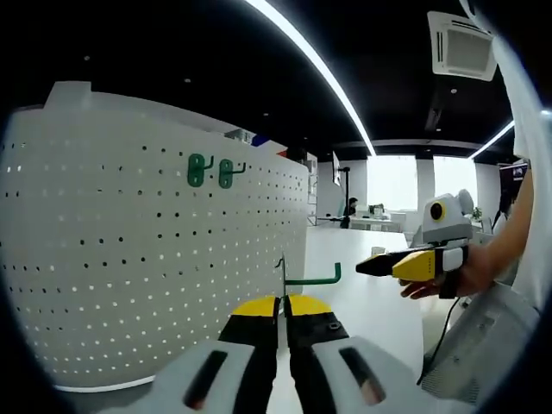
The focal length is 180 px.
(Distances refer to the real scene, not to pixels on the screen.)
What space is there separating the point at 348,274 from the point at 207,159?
25.52 inches

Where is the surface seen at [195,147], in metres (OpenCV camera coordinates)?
(-0.112, -0.085, 0.217)

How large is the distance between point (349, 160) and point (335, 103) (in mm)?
2746

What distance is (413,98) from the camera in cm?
220.1

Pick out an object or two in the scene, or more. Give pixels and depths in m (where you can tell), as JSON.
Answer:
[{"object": "white pegboard", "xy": [129, 250], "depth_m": 0.152}, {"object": "green hook", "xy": [312, 281]}, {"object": "table", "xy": [371, 302], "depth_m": 0.428}]

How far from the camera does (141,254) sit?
0.17m

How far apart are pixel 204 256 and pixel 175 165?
0.13 m

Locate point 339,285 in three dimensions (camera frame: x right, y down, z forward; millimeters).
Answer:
(206, 254, 558)

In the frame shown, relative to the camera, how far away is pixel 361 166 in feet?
16.76

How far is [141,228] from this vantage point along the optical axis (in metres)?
0.17

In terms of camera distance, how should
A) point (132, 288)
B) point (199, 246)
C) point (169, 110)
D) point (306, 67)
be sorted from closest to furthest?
point (132, 288) < point (199, 246) < point (306, 67) < point (169, 110)

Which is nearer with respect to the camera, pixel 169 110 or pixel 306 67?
pixel 306 67

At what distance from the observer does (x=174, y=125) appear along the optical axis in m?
0.19

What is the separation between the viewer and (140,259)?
0.534 ft

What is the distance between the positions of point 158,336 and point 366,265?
29.0cm

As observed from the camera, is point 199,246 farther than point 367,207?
No

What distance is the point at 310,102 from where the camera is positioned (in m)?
2.86

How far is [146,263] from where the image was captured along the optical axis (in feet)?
0.55
